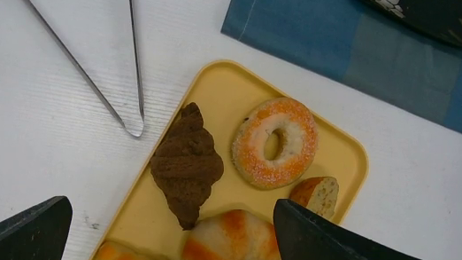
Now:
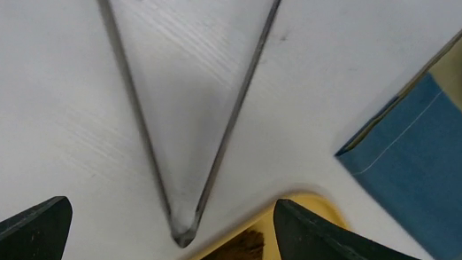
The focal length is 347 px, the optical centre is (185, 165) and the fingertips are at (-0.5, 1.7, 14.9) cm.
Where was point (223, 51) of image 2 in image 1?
out of view
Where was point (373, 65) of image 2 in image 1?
out of view
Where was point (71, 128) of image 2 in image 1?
[23, 86]
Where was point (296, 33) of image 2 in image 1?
out of view
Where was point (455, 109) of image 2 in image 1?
out of view
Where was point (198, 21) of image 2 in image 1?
out of view
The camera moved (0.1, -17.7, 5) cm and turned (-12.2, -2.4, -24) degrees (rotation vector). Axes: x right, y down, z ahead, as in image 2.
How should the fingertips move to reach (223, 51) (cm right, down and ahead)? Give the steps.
In image 1: out of view, so can't triangulate
Estimated depth ≈ 25.8 cm
Right of the camera = (x - centre x) · depth / focal length = (223 - 185) · 25.8 / 347 = 2.8 cm
Down from the camera = (y - centre y) · depth / focal length = (51 - 165) · 25.8 / 347 = -8.5 cm
From the fingertips = (right, down, depth) - fingertips = (2.8, -8.5, 25.8) - (-0.5, 1.7, 14.9) = (3.3, -10.2, 10.9) cm
Is that point where the fingertips would close? no
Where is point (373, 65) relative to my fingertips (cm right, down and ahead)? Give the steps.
In image 1: out of view, so can't triangulate
Estimated depth ≈ 26.2 cm
Right of the camera ≈ 14.4 cm
Down from the camera ≈ -7.6 cm
From the fingertips = (right, down, depth) - fingertips = (14.4, -7.6, 26.2) - (-0.5, 1.7, 14.9) = (14.9, -9.3, 11.3) cm
Is that point where the fingertips would close? no
